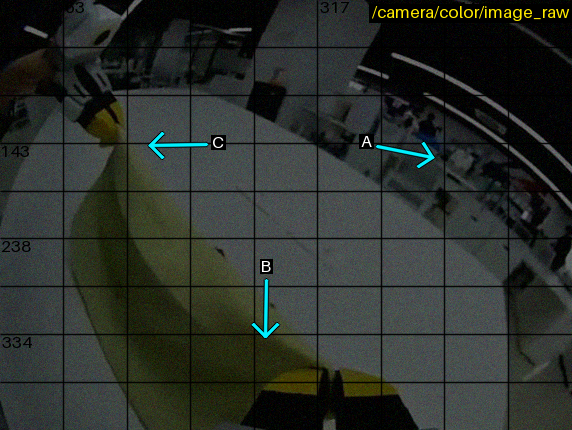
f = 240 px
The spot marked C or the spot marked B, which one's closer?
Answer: The spot marked B is closer.
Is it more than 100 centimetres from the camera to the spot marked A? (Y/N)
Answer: Y
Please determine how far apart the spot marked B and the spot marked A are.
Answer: About 225.3 centimetres apart.
